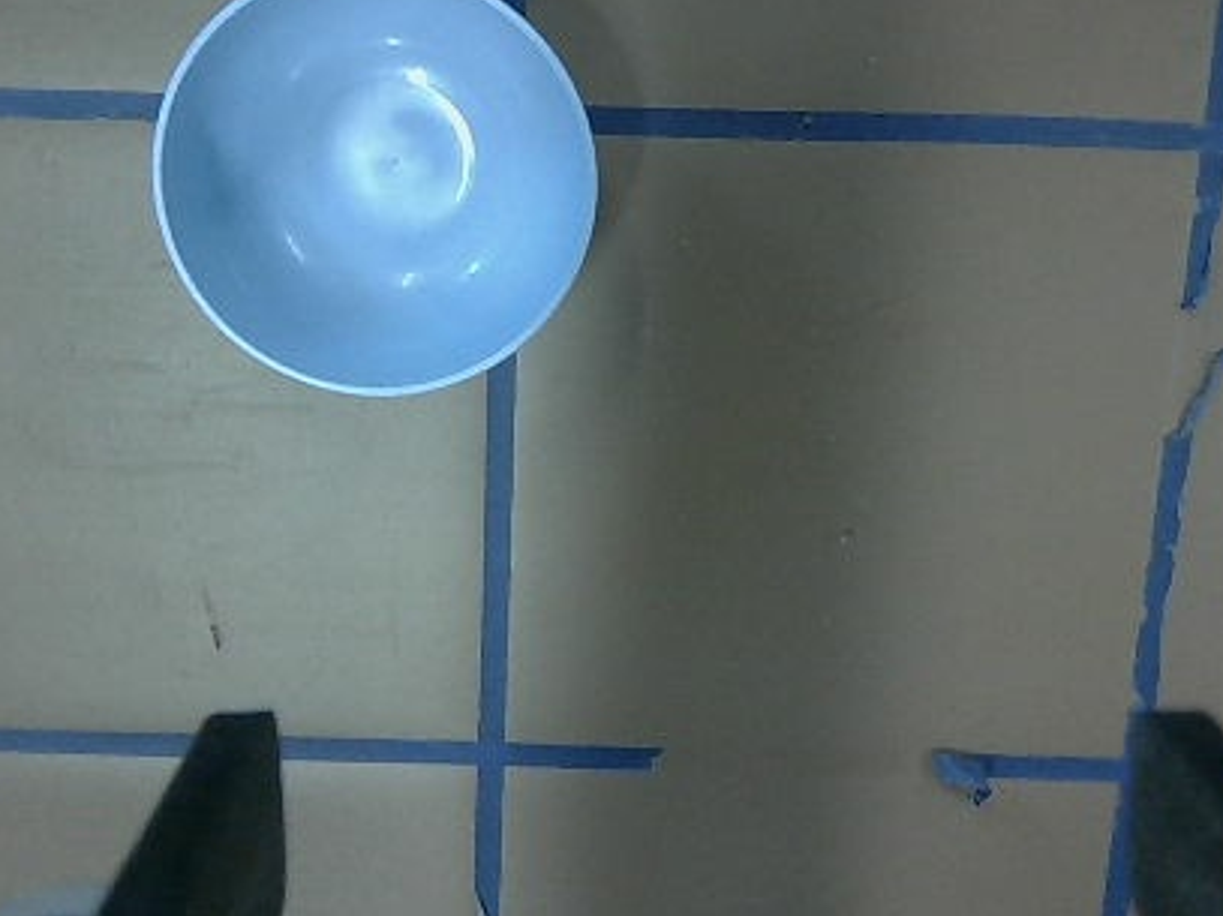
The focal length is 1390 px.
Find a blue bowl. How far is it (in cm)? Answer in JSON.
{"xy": [377, 181], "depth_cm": 47.9}
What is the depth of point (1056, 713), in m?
0.521
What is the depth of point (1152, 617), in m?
0.512
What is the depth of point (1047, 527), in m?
0.505
